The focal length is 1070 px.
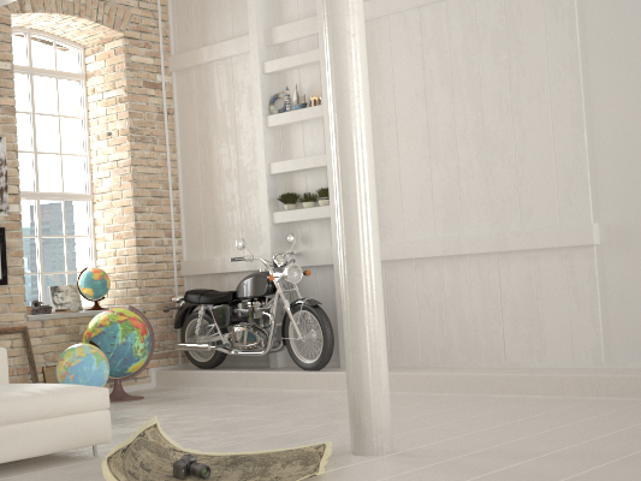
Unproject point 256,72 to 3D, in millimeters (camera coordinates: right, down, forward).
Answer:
(-644, -1679, 10725)

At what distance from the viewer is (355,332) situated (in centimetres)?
605

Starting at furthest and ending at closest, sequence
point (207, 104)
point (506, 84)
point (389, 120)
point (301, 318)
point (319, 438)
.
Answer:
point (207, 104)
point (301, 318)
point (389, 120)
point (506, 84)
point (319, 438)

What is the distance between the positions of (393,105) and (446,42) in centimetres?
75

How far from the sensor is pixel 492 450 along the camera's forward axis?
6022 millimetres

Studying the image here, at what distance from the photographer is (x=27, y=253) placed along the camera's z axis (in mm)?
10767

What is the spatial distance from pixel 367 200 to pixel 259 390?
14.7ft

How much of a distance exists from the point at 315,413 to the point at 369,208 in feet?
8.42

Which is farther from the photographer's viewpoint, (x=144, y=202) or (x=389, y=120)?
(x=144, y=202)

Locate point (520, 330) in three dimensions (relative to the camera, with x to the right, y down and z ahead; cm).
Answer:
(165, 75, 917)

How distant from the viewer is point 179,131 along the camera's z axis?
1163 centimetres

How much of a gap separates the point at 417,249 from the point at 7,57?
13.9 ft

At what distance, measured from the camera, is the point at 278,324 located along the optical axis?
10.6 meters

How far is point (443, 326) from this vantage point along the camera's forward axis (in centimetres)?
961

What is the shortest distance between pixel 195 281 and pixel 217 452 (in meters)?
5.27

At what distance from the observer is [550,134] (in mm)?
8988

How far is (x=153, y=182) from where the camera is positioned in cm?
1131

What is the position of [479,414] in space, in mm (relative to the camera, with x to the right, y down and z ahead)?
(1096, 1212, 7616)

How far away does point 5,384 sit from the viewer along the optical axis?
6847 mm

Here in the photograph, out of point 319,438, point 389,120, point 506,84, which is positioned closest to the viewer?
point 319,438

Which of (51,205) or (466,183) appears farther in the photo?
(51,205)

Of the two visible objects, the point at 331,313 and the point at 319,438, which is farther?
the point at 331,313

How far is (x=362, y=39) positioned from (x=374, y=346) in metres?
1.75
